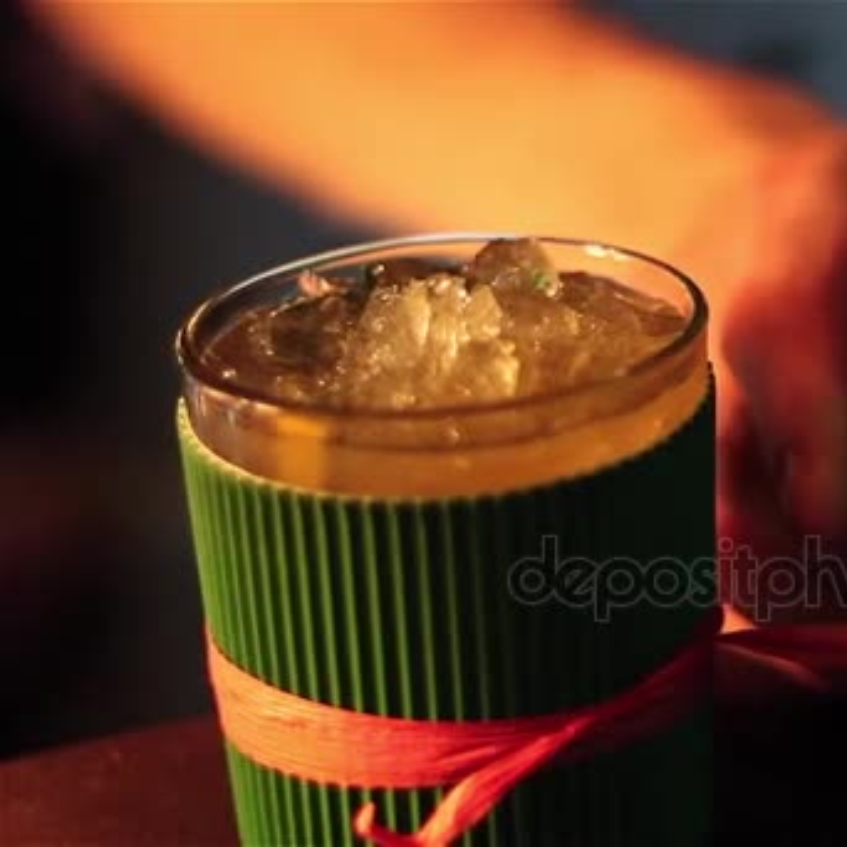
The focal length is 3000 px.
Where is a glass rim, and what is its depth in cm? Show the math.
Pixel: (541, 399)
Endpoints: (174, 345), (704, 315)
Size in the image = sqrt((704 - 174)^2 + (345 - 315)^2) = 531 px
Real size: about 8.1 cm
Distance from the camera = focal length * real size / size in the image = 3000 * 8.1 / 531 = 45.8 cm
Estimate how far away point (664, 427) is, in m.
0.452
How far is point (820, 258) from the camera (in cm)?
57.6
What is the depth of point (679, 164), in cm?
68.7
